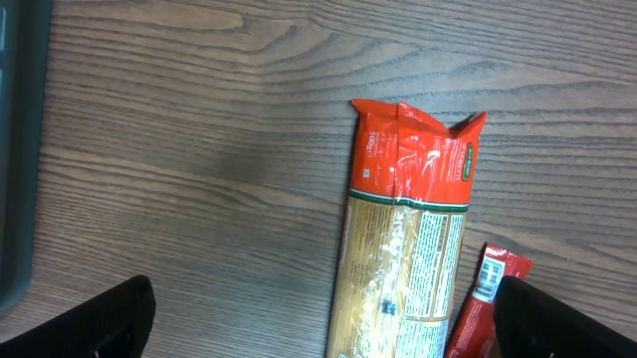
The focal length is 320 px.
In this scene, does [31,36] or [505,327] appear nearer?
[505,327]

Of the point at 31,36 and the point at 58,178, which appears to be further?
the point at 58,178

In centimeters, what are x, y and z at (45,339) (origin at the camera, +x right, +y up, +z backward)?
(-5.4, -3.1, -6.3)

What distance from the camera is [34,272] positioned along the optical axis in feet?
0.86

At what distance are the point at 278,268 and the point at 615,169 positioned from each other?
26.6 cm

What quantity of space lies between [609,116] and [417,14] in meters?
0.16

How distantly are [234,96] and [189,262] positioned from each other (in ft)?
0.44

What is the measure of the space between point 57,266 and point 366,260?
0.25 metres

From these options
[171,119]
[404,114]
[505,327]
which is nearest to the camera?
[505,327]

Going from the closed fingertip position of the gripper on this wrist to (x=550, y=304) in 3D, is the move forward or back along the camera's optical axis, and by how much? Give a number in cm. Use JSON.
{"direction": "back", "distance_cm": 2.6}

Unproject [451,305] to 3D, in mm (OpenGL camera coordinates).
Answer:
(94, -90, -230)

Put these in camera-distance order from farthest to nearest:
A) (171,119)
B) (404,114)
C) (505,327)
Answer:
(171,119) > (404,114) > (505,327)

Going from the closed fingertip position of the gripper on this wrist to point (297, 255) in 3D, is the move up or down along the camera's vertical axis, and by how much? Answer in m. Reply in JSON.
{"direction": "down", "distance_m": 0.025}

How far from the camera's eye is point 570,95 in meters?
0.23

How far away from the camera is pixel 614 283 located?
0.818 ft

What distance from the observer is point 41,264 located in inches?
10.25

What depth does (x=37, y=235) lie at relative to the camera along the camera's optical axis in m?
0.26

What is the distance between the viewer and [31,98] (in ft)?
0.77

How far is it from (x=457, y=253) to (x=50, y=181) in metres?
0.31

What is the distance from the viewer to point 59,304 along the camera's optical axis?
264 millimetres

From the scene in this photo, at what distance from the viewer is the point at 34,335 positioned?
0.06 m

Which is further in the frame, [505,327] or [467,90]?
[467,90]

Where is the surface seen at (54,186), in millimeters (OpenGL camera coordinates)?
(-210, -5, -252)

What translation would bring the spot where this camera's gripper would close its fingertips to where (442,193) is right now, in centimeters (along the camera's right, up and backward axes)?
(8.0, 2.5, -11.3)

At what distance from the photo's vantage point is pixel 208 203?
25.0cm

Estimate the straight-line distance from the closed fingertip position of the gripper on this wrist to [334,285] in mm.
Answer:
167
